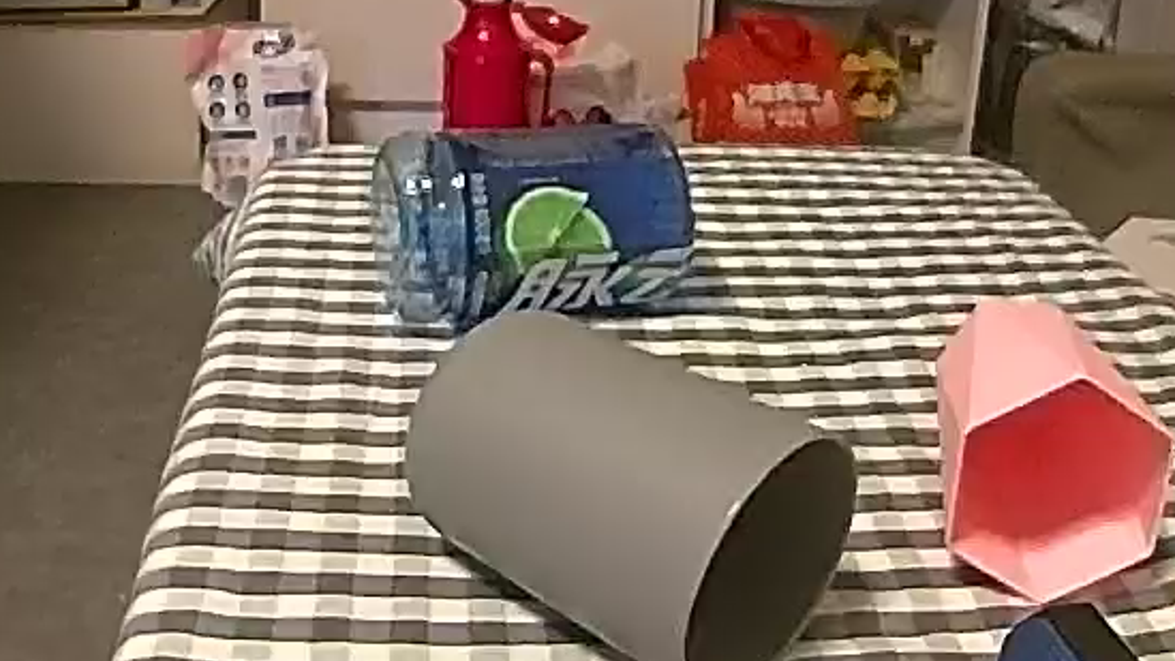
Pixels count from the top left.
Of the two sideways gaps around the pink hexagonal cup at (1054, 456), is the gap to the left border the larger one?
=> Yes
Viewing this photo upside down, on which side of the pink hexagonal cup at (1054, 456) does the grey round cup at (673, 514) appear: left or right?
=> Right
